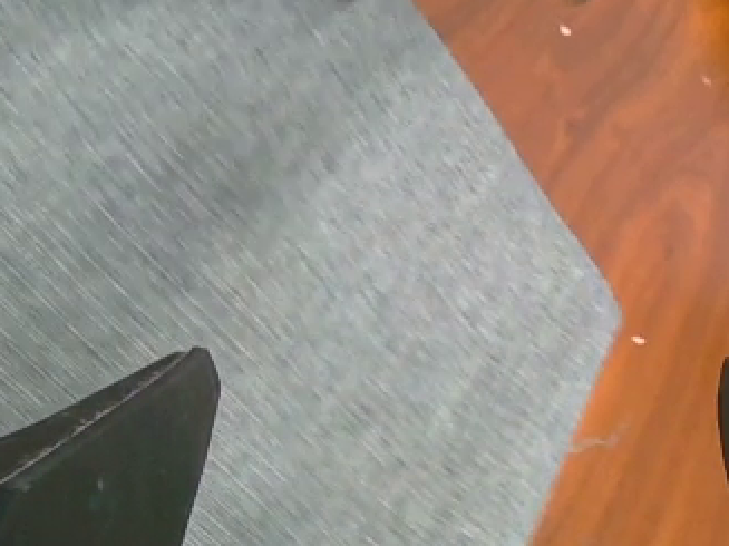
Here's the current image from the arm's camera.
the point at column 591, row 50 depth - 38.2 centimeters.
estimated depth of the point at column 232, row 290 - 25.1 centimeters.
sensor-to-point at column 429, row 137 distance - 30.7 centimeters.
